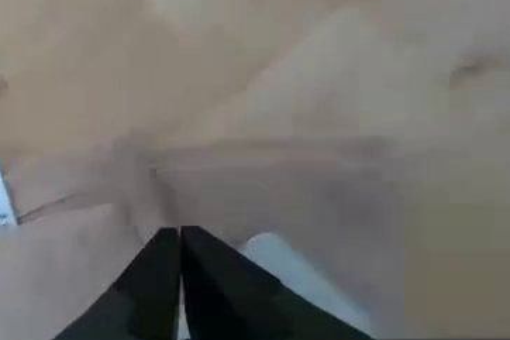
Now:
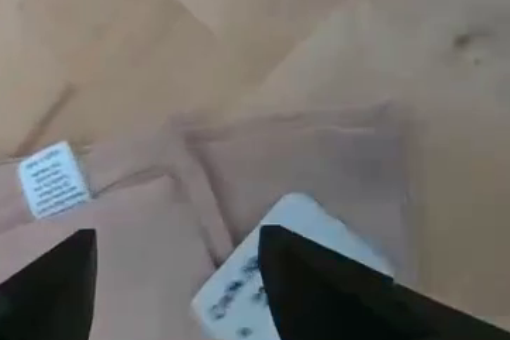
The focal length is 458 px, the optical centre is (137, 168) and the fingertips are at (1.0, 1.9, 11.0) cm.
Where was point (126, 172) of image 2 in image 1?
[62, 194]
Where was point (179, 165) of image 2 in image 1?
[129, 191]
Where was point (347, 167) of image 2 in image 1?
[326, 205]
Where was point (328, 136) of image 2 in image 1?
[307, 168]
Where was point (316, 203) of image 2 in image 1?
[290, 246]
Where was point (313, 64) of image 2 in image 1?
[296, 82]
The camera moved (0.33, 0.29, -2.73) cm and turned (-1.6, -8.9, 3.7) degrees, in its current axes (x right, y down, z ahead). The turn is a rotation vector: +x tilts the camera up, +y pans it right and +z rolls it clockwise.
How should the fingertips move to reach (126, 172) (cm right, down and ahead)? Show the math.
Same point in image 1: (62, 194)
Lens distortion: small
Corrected for the turn = (62, 194) rotated by (1.6, 8.9, -3.7) degrees = (135, 183)
Disparity in y = 183 − 172 = 11 px
Pixels from centre = 183 − 168 = 15 px
Depth = (focal length × move down − pixels from centre × move ahead) / disparity = (458 × 0.29 − 15 × (-2.73)) / 11 = (132.82 − (-40.95)) / 11 = 173.77 / 11 = 15.8 cm
Right of the camera = (x − centre x) × depth / focal length = (126 − 137) × 15.8 / 458 = -0.4 cm
Down from the camera = (y − centre y) × depth / focal length = (172 − 168) × 15.8 / 458 = 0.1 cm
Offset = (right, down, depth) − fingertips = (-0.4, 0.1, 15.8) − (1.0, 1.9, 11.0) = (-1.4, -1.8, 4.8) cm
Between the fingers? no
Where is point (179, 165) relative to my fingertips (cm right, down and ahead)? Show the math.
Same point in image 1: (129, 191)
Lens distortion: small
Corrected for the turn = (129, 191) rotated by (1.6, 8.9, -3.7) degrees = (202, 176)
Disparity in x = 202 − 179 = 23 px
Pixels from centre = 202 − 137 = 65 px
Depth = (focal length × move right − pixels from centre × move ahead) / disparity = (458 × 0.33 − 65 × (-2.73)) / 23 = (151.14 − (-177.45)) / 23 = 328.59 / 23 = 14.3 cm
Right of the camera = (x − centre x) × depth / focal length = (179 − 137) × 14.3 / 458 = 1.3 cm
Down from the camera = (y − centre y) × depth / focal length = (165 − 168) × 14.3 / 458 = -0.1 cm
Offset = (right, down, depth) − fingertips = (1.3, -0.1, 14.3) − (1.0, 1.9, 11.0) = (0.3, -2.0, 3.3) cm
Between the fingers? no
